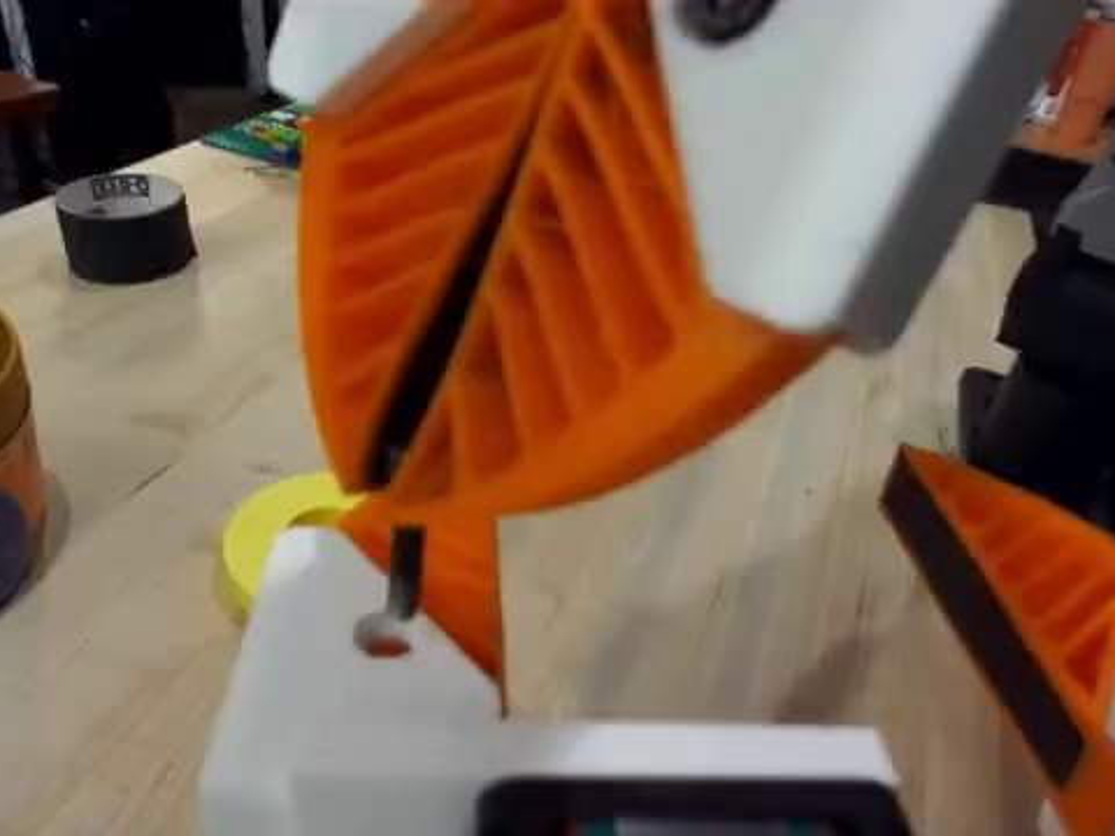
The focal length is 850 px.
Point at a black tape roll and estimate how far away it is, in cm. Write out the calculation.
Position in the image: (121, 210)
Opposite edges: (62, 240), (185, 215)
Span in pixels = √((185 − 62)² + (240 − 215)²) = 126 px
Real span ≈ 8.1 cm
Depth = focal length × real span / span in pixels = 850 × 8.1 / 126 = 54.6 cm
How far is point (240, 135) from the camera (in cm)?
83.4
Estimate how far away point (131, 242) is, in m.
0.569
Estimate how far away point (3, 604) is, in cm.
34.9
